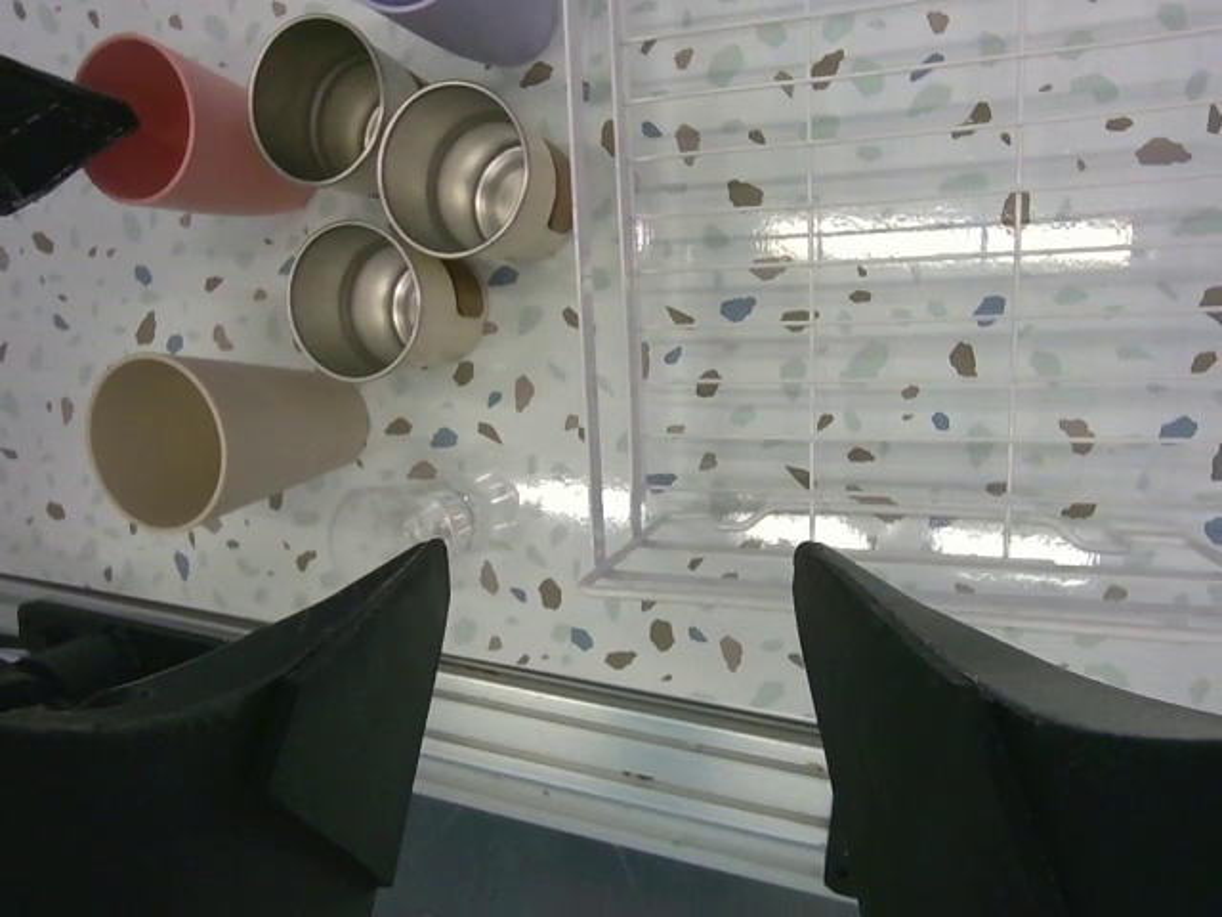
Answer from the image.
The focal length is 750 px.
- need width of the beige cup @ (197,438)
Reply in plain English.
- In reality, the beige cup @ (197,438) is 7.7 centimeters wide.
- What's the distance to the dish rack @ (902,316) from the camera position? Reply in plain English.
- The range from the camera to the dish rack @ (902,316) is 36.8 centimeters.
